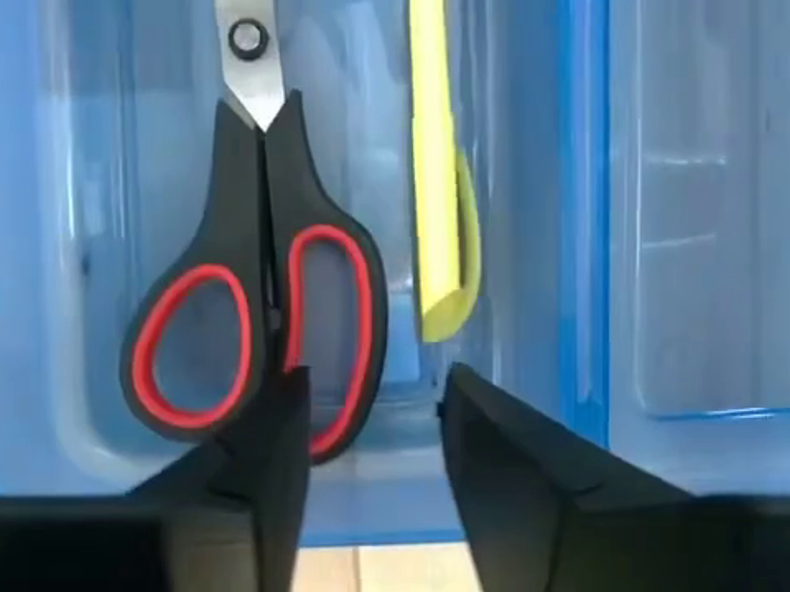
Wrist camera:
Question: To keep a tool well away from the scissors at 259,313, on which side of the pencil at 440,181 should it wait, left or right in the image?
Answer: Right

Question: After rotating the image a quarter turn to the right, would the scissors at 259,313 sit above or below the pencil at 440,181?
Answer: Above

